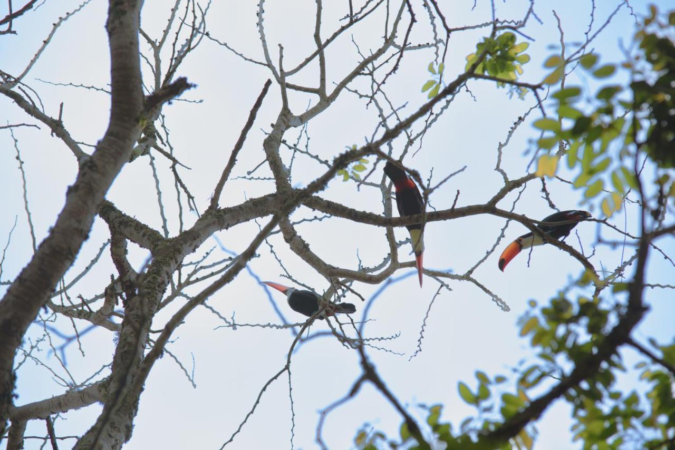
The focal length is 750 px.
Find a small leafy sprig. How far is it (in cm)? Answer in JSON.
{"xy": [501, 59], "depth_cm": 278.9}
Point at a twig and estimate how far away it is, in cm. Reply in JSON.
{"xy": [238, 146], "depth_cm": 314.6}
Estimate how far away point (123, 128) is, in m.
2.217
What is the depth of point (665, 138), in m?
2.051
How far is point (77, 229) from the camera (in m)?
2.080
